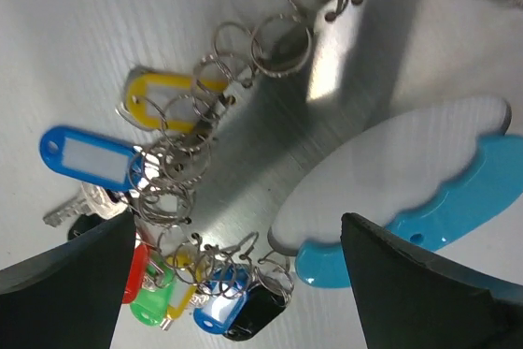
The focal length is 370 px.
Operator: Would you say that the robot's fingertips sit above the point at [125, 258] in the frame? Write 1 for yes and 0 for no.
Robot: 1
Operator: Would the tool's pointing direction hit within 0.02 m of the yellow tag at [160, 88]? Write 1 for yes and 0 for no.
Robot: 0
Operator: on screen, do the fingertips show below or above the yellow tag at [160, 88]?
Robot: below
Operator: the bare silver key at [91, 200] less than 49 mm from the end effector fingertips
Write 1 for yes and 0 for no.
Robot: 0
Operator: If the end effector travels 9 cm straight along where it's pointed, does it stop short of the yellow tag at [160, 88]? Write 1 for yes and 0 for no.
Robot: 0
